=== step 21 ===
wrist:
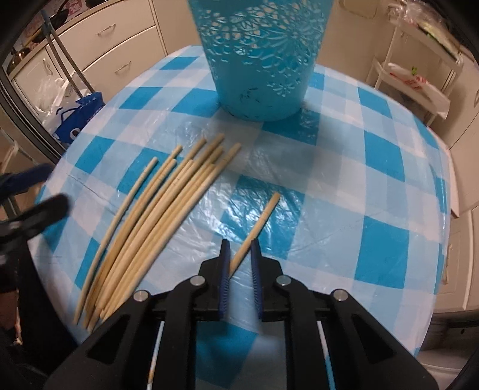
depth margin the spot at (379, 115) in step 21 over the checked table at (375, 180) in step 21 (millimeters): 38
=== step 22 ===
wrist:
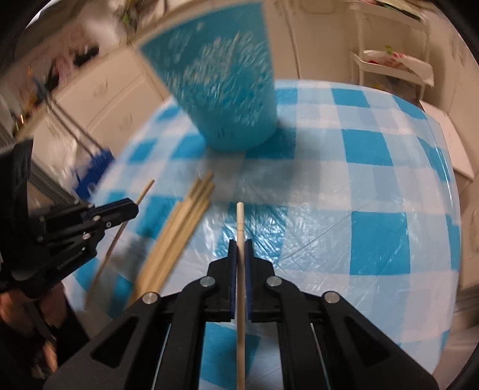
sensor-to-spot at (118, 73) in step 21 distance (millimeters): 787
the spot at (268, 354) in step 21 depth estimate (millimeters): 94
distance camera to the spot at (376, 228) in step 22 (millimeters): 124
